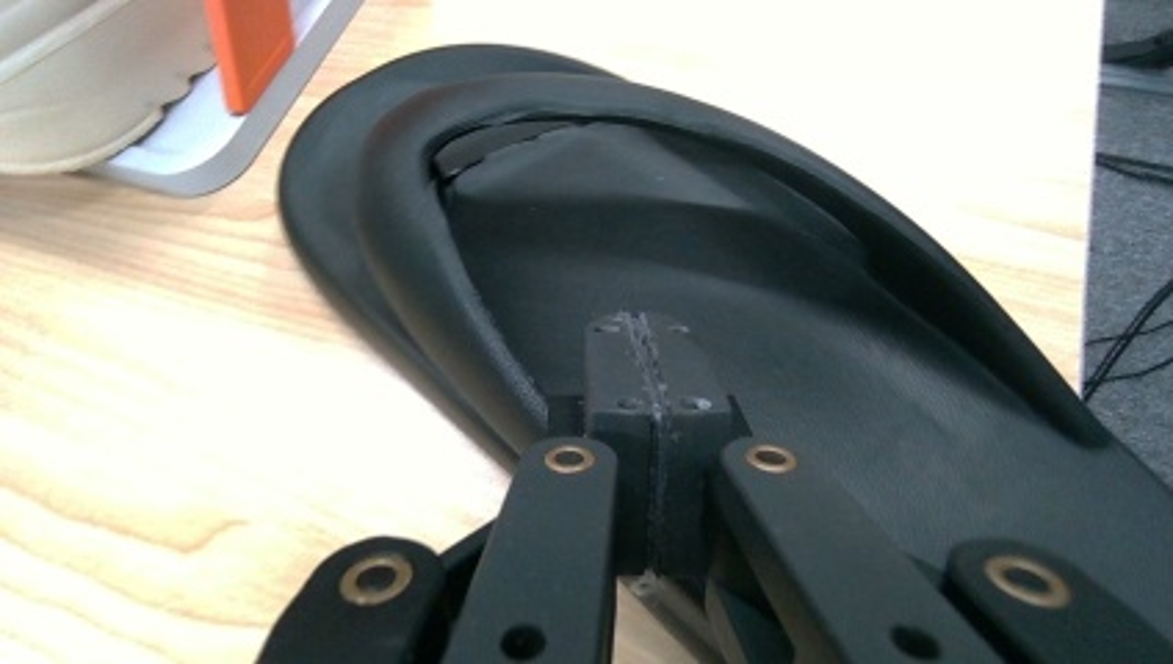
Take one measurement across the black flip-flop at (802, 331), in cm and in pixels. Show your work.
Actual size ≈ 23.3 cm
Edges: (279, 181), (1087, 414)
Size in pixels = √((1087 − 279)² + (414 − 181)²) = 841 px
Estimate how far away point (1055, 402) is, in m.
0.13
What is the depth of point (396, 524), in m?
0.16
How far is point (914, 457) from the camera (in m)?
0.13
